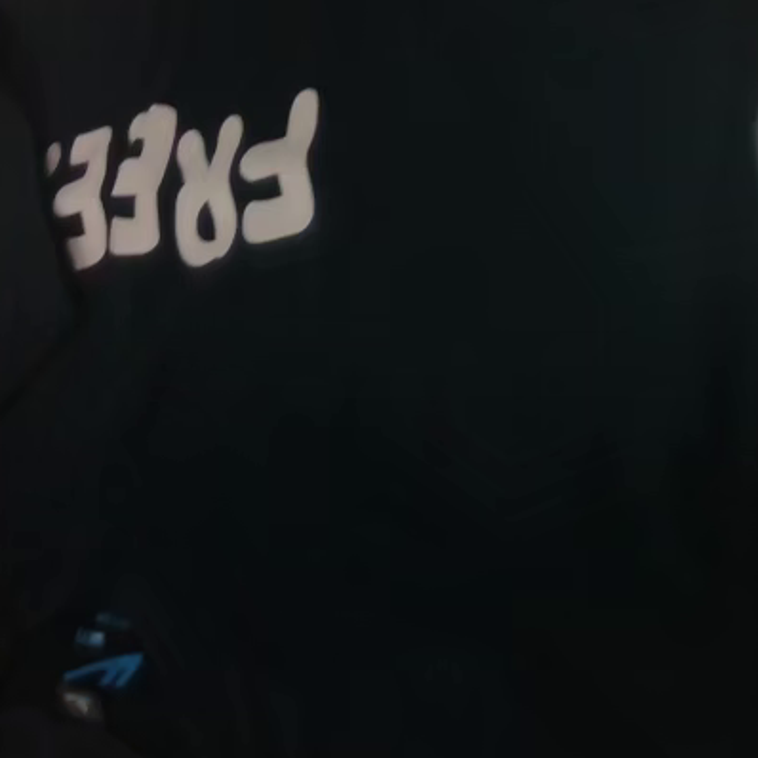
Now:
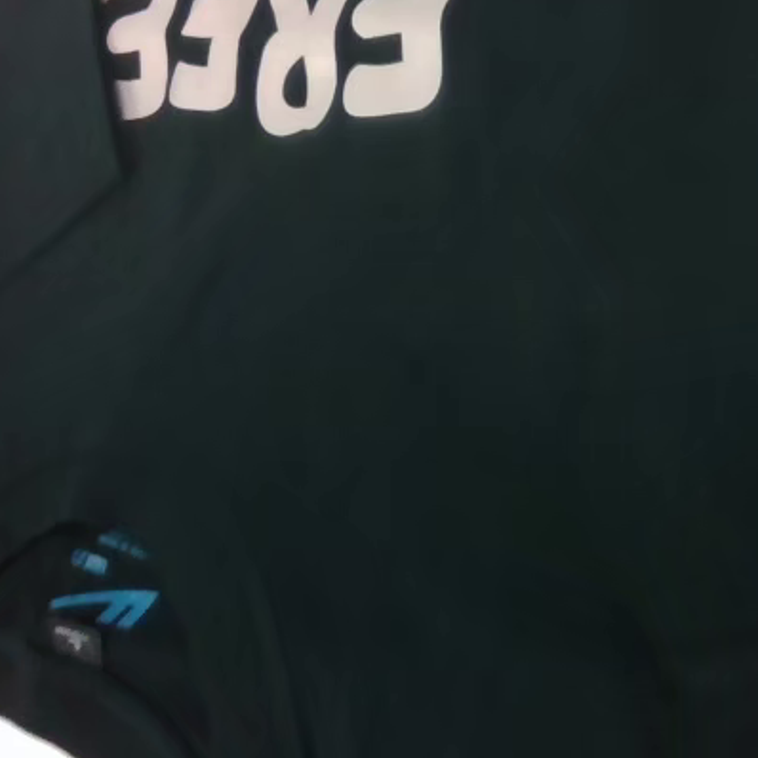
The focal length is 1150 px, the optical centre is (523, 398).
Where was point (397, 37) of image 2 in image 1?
[275, 177]
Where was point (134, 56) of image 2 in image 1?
[77, 217]
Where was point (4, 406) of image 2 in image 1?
[4, 521]
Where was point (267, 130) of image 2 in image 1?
[187, 262]
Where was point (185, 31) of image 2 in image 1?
[114, 192]
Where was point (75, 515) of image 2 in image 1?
[70, 601]
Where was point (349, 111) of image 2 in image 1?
[248, 239]
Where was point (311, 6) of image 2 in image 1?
[209, 160]
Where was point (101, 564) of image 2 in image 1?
[100, 637]
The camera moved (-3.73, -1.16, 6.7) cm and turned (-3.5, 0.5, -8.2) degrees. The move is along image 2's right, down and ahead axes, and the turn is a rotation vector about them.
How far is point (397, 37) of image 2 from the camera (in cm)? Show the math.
In image 1: (275, 177)
Lens distortion: small
Without the rotation = (275, 177) rotated by (3.5, -0.5, 8.2) degrees = (301, 68)
Disparity in x = 301 − 397 = -96 px
Pixels from centre = 301 − 523 = -222 px
Depth = (focal length × move right − pixels from centre × move ahead) / disparity = (1150 × (-3.73) − (-222) × 6.7) / (-96) = (-4289.5 − (-1487.4)) / (-96) = -2802.1 / (-96) = 29.2 cm
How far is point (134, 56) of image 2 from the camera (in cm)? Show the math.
In image 1: (77, 217)
Lens distortion: small
Without the rotation = (77, 217) rotated by (3.5, -0.5, 8.2) degrees = (95, 80)
Disparity in x = 95 − 134 = -39 px
Pixels from centre = 95 − 523 = -428 px
Depth = (focal length × move right − pixels from centre × move ahead) / disparity = (1150 × (-3.73) − (-428) × 6.7) / (-39) = (-4289.5 − (-2867.6)) / (-39) = -1421.9 / (-39) = 36.5 cm
